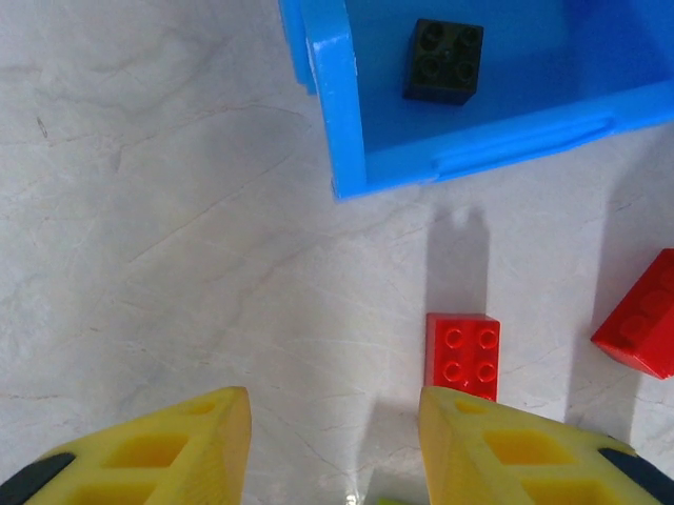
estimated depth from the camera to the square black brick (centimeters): 19.4
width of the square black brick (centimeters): 3.2
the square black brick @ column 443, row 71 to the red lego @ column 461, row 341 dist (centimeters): 12.8
